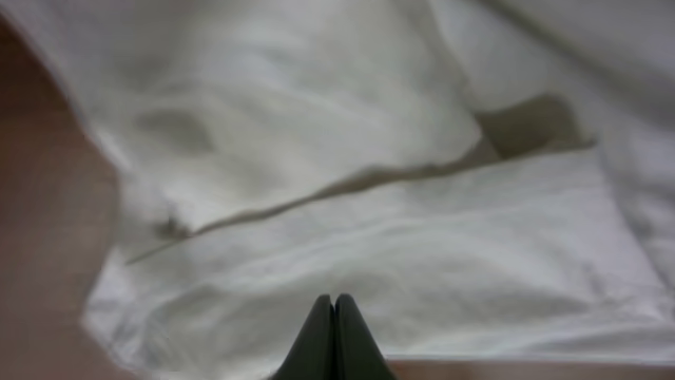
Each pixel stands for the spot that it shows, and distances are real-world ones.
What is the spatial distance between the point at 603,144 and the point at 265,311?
15.8cm

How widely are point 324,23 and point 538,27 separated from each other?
0.206 feet

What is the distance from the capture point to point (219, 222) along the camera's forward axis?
0.14 metres

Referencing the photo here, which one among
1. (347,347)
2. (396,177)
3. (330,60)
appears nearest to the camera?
(347,347)

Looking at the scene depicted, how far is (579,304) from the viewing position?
156mm

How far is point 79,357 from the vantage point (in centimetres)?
19.7

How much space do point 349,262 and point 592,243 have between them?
0.10 metres

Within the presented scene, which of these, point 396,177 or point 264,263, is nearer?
point 396,177

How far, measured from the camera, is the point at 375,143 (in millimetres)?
120

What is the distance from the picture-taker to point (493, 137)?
0.387 feet

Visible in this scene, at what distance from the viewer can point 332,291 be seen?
0.16m

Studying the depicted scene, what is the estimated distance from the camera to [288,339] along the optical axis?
0.18 m

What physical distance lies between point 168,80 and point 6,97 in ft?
0.19

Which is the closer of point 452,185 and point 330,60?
point 330,60

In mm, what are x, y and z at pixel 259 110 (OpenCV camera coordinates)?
(-27, -27, 115)

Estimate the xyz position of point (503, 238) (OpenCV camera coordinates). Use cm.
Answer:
(6.8, 2.0, 14.1)

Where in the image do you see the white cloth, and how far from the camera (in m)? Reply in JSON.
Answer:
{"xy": [348, 243], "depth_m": 0.145}

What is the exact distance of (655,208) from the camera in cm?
13.1
